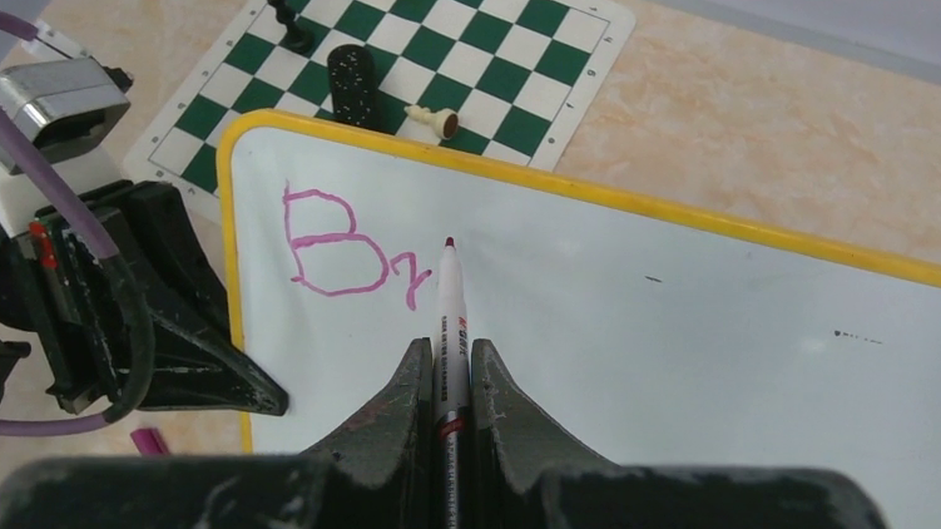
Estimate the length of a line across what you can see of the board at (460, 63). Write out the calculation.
True size ≈ 41.2 cm
Edges: (162, 107), (625, 39)
Size in pixels = √((625 - 162)² + (107 - 39)²) = 468 px
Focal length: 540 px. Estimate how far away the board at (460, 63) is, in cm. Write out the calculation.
Distance = focal length · true size / size in pixels = 540 · 41.2 / 468 = 47.5 cm
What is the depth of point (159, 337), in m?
0.249
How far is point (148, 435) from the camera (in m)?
0.388
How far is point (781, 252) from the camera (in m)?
0.179
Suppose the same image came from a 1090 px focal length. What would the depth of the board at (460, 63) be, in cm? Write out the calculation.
Distance = focal length · true size / size in pixels = 1090 · 41.2 / 468 = 96.0 cm
